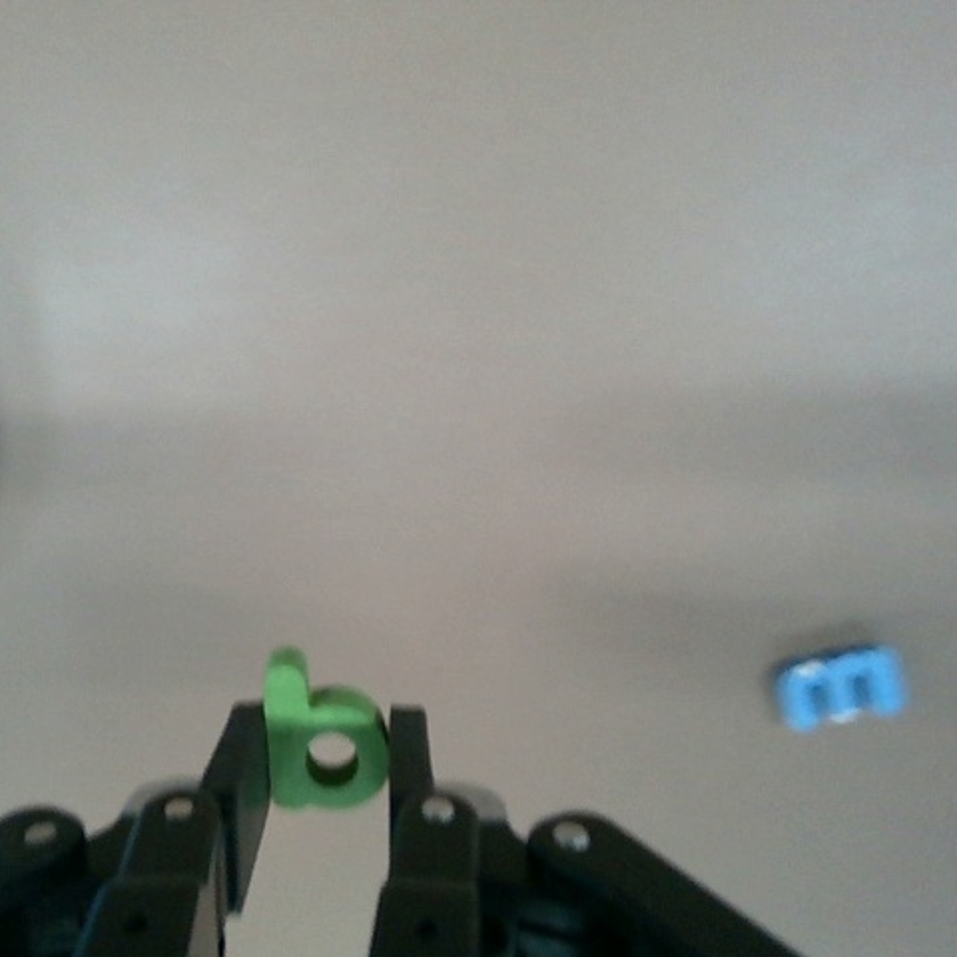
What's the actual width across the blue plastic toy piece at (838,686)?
Roughly 2.6 centimetres.

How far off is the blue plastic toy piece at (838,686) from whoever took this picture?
26.7 centimetres from the camera.

